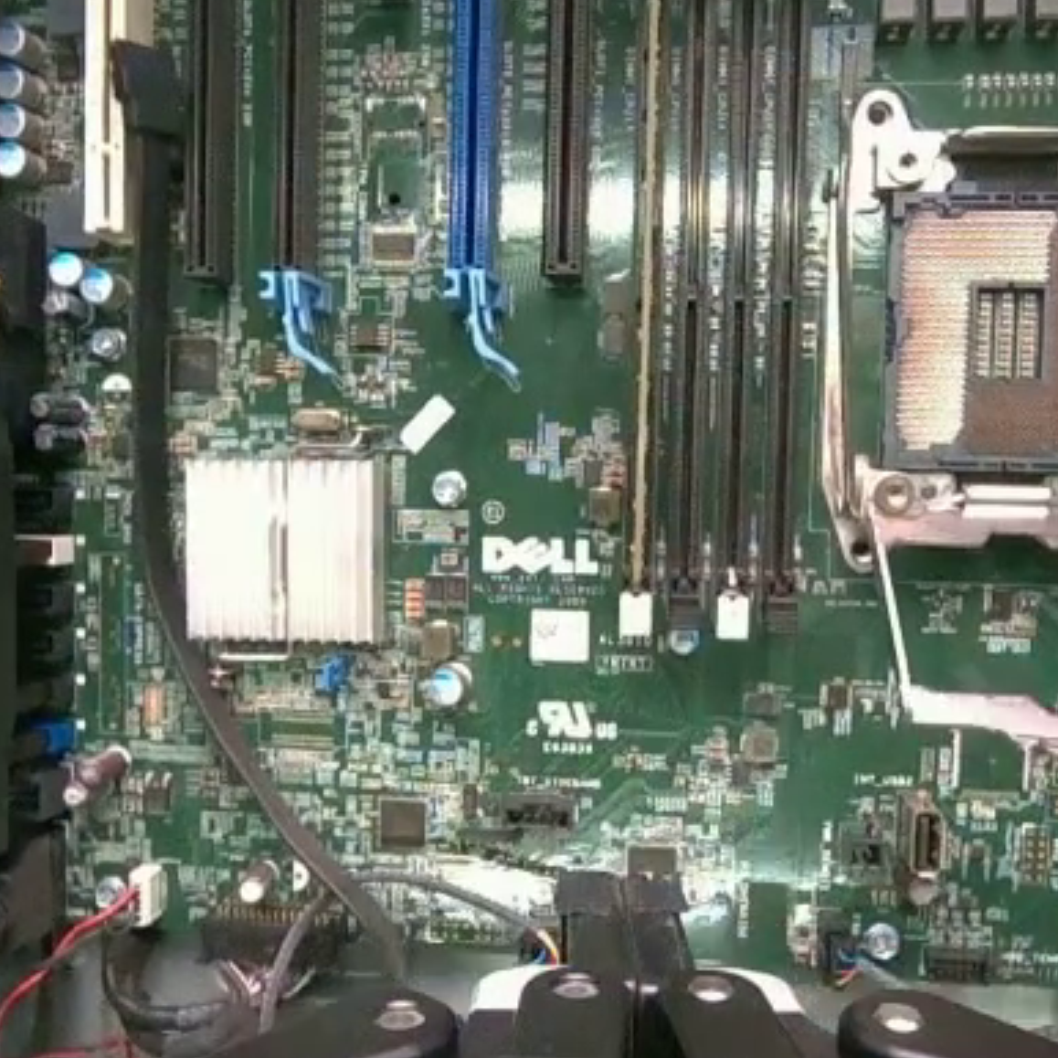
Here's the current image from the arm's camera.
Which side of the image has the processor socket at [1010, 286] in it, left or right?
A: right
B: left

A

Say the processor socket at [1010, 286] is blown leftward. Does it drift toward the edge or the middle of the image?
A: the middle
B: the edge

A

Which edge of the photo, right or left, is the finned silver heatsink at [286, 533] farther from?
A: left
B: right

B

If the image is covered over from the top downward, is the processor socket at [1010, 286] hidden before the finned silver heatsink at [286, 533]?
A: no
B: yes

B

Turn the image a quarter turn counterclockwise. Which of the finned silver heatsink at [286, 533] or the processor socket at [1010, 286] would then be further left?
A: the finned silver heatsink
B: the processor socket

B

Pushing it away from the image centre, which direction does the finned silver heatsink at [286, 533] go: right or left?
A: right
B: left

B

